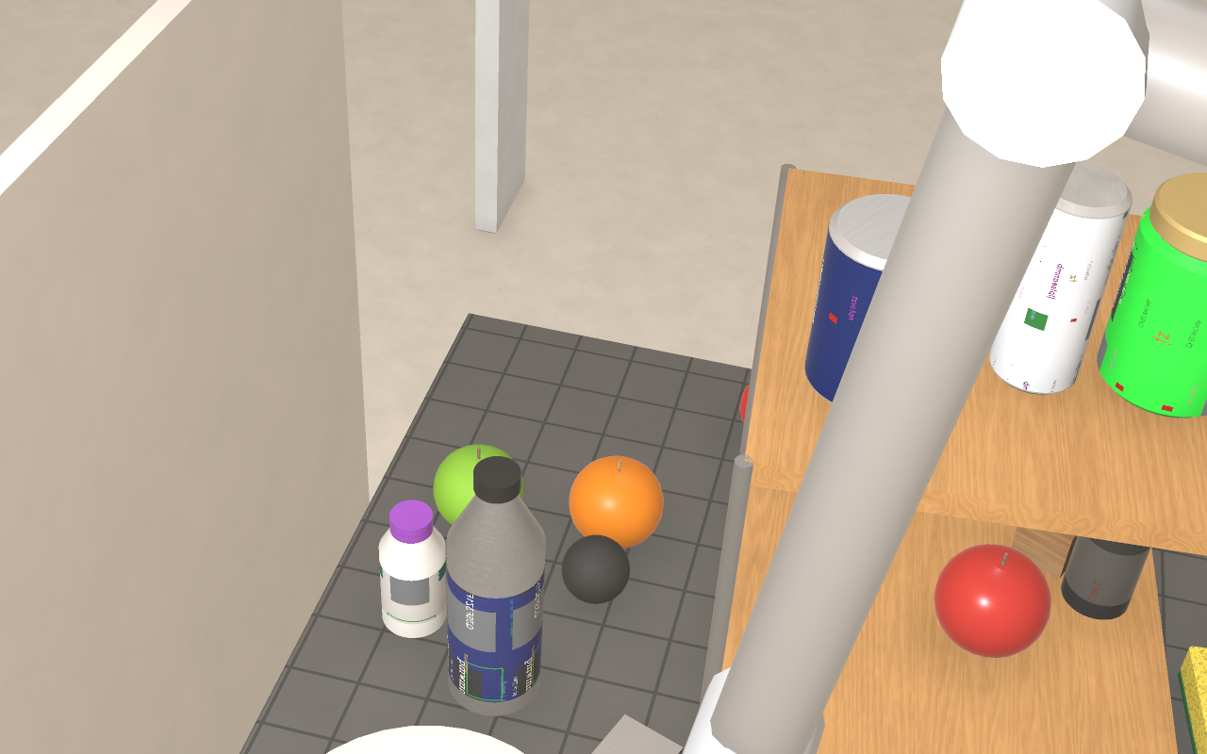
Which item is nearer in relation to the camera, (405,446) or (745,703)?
(745,703)

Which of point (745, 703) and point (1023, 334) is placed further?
point (1023, 334)

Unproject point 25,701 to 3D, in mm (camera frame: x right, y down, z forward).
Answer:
(-360, 203, 1015)

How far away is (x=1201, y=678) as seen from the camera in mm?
1143

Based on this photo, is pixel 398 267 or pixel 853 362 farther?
pixel 398 267

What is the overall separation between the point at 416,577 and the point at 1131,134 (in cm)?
68.2

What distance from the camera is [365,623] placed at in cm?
118.4

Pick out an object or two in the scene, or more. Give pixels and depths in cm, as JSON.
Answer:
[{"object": "bottle", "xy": [412, 571], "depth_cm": 113.1}, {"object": "can", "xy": [1063, 286], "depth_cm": 91.2}]

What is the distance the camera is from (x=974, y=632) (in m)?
1.128

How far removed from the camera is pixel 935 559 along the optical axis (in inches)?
48.80

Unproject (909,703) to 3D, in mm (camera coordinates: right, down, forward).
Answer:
(213, 227, 1131)

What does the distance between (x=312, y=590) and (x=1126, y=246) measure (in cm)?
82.7

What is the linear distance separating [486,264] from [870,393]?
82.77 inches

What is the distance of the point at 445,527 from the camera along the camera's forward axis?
4.142ft

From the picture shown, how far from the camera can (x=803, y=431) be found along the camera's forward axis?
93.2cm

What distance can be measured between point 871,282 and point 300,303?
62.1 cm

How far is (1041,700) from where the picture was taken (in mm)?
1139

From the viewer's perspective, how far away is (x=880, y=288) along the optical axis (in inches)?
26.26
